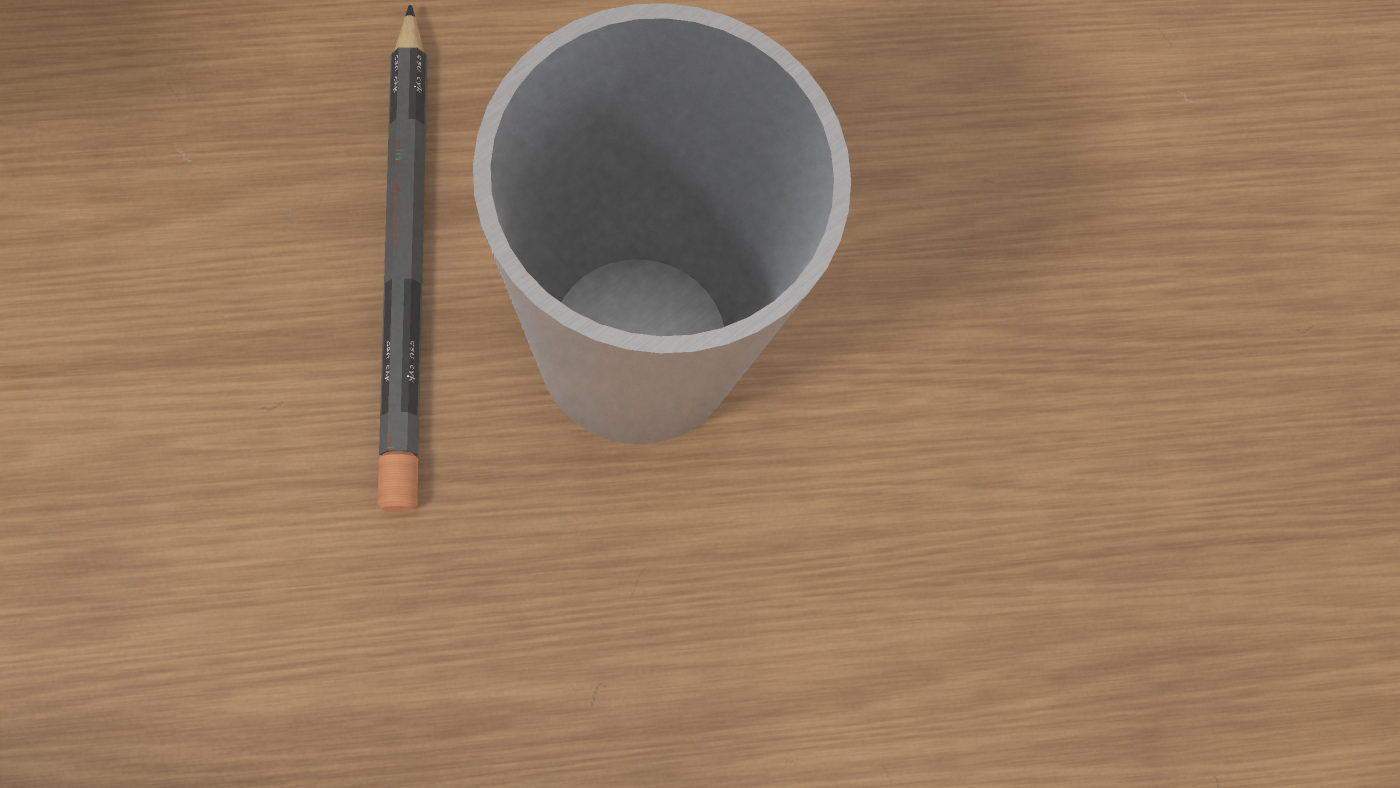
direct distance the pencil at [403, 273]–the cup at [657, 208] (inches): 2.4
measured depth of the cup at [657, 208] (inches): 14.4
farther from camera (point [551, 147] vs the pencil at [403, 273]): pencil at [403, 273]
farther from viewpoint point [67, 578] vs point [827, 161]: point [67, 578]
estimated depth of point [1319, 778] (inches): 14.6
